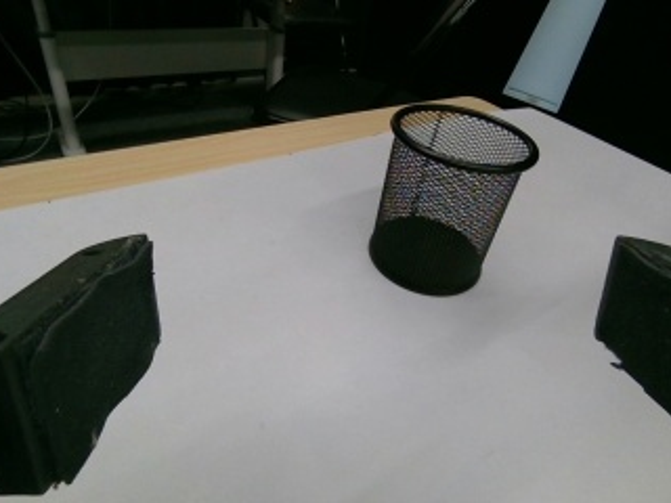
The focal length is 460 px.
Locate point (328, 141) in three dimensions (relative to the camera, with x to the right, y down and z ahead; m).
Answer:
(-0.008, -0.123, 0.508)

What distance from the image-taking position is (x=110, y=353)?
7.7 cm

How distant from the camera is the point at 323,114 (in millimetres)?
1066

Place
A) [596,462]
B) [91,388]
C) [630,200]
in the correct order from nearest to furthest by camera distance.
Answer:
[91,388]
[596,462]
[630,200]

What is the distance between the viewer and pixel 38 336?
0.060 metres

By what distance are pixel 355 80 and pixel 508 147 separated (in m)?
1.056

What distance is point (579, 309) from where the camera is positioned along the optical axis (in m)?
0.313

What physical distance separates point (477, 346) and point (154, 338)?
0.223m

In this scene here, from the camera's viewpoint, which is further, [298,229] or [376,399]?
[298,229]

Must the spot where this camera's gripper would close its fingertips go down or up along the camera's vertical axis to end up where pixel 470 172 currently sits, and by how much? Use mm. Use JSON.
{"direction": "up", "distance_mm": 45}

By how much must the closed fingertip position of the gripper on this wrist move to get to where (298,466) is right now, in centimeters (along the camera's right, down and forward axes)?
(-2.9, 9.5, 9.3)

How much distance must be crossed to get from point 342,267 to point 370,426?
0.390ft

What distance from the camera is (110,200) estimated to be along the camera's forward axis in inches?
13.40

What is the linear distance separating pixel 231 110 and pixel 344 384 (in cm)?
194.0

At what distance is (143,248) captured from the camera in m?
0.088

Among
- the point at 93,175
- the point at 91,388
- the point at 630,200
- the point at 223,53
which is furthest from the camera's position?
the point at 223,53

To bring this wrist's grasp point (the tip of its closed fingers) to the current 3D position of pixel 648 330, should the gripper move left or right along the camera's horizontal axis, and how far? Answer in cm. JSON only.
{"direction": "right", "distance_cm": 4.4}

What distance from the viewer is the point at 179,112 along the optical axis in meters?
1.912

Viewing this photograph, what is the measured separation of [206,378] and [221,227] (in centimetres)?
12.9

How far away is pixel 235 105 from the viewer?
6.661 feet

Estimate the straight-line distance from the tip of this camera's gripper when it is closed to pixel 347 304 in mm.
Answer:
179

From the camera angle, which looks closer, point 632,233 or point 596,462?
point 596,462

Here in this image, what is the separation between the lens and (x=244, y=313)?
0.890 ft

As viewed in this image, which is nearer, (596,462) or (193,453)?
(193,453)

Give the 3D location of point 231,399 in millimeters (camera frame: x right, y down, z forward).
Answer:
(-51, 73, 227)

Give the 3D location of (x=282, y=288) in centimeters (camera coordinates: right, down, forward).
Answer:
(-3.4, 2.3, 29.2)

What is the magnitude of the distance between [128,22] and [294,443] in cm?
190.1
